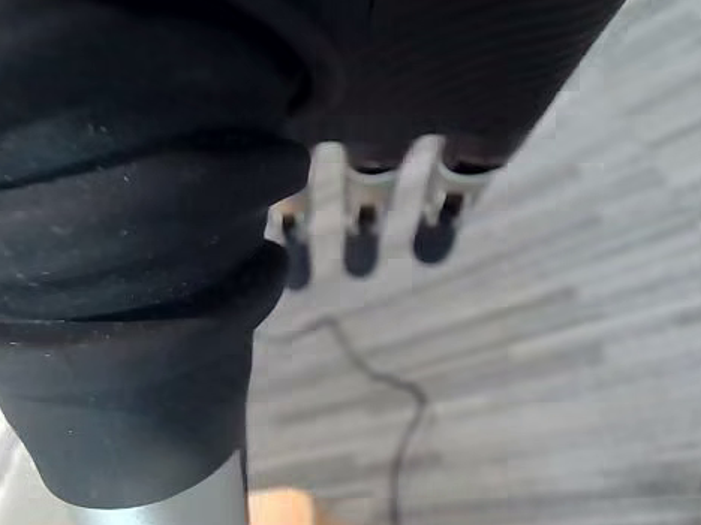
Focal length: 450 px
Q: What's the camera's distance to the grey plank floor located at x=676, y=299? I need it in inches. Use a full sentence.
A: The grey plank floor located at x=676, y=299 lies at roughly 23.1 inches from the camera.
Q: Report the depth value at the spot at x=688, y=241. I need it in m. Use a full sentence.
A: The spot at x=688, y=241 lies at roughly 0.615 metres from the camera.
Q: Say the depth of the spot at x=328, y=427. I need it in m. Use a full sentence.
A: The spot at x=328, y=427 appears at a camera distance of 0.748 metres.
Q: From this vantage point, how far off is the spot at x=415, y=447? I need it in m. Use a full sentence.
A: The camera sees the spot at x=415, y=447 at a depth of 0.651 metres.
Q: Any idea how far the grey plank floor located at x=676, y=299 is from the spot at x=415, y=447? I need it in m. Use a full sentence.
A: A string stretched from the grey plank floor located at x=676, y=299 to the spot at x=415, y=447 would measure 0.377 metres.
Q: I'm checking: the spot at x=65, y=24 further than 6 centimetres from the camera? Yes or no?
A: No
